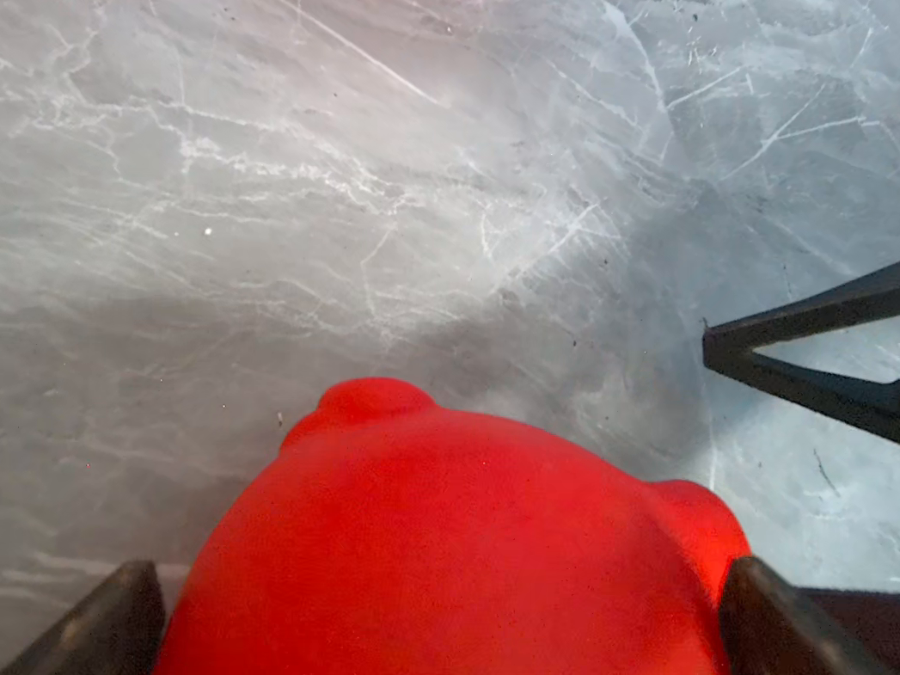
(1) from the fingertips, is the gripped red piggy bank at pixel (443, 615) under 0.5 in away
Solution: No
